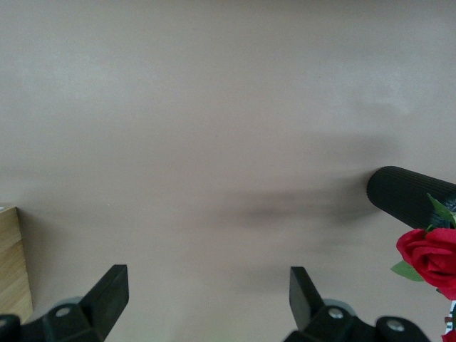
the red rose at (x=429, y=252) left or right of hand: right
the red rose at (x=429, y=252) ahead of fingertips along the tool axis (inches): 4.7
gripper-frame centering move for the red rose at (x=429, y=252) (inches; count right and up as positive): 8.8, -1.6
